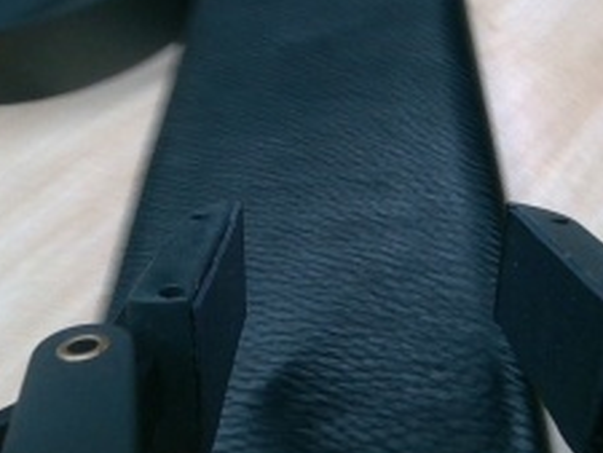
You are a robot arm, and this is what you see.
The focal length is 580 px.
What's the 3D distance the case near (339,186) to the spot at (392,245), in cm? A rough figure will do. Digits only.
2
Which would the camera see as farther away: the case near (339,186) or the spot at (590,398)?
case near (339,186)
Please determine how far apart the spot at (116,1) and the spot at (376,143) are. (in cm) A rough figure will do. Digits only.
11
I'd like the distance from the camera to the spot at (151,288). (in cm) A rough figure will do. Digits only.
7
